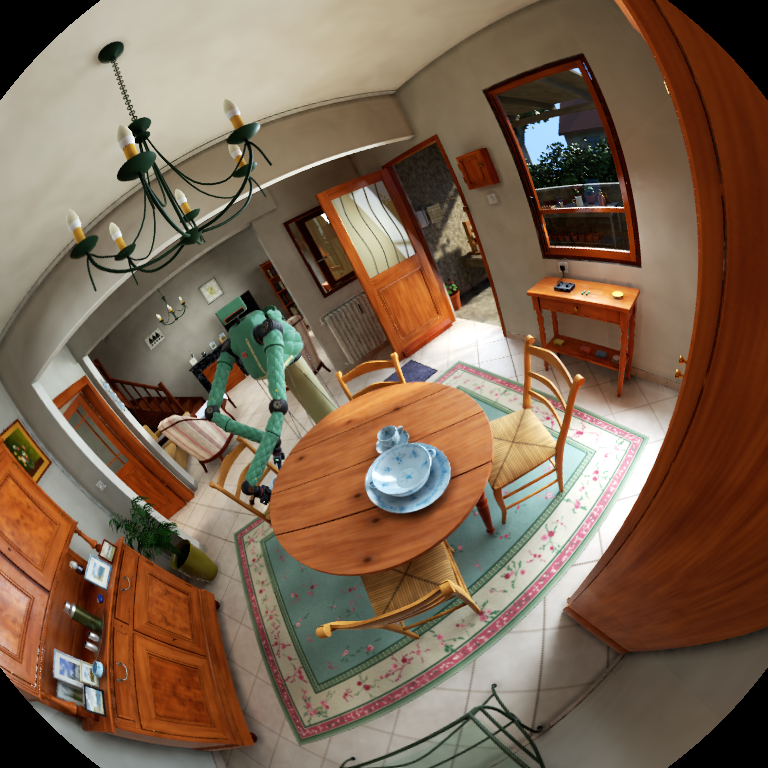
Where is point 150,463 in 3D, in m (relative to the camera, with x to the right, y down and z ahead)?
(-2.817, 0.959, 2.576)

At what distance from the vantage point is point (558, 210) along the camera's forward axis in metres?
1.486

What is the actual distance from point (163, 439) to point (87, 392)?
6.316 ft

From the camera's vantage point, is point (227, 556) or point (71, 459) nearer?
point (71, 459)

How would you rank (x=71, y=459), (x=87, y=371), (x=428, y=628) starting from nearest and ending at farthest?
1. (x=428, y=628)
2. (x=71, y=459)
3. (x=87, y=371)

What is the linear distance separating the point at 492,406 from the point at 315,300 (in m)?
2.277

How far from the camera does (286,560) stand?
71.06 inches

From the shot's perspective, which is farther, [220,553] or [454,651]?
[220,553]

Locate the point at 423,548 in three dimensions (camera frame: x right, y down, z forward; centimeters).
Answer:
(13.0, 54.1, 83.4)

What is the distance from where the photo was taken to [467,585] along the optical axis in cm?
123.6

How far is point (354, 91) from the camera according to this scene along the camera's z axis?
4.658 ft

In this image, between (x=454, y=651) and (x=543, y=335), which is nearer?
(x=454, y=651)

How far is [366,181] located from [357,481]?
281.8cm

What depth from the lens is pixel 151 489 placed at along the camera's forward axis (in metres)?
2.614

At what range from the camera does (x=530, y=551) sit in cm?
122.8

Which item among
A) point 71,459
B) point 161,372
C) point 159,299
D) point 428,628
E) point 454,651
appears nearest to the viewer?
point 454,651

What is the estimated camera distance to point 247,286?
17.830 ft

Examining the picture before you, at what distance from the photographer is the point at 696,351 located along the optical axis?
14.0 cm

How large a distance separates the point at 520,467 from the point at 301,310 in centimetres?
284.1

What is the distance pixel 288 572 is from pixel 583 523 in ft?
6.452

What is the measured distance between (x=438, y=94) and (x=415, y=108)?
1.028ft

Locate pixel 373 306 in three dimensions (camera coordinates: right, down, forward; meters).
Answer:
(-0.112, -0.825, 2.987)

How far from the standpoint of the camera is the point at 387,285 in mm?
2984
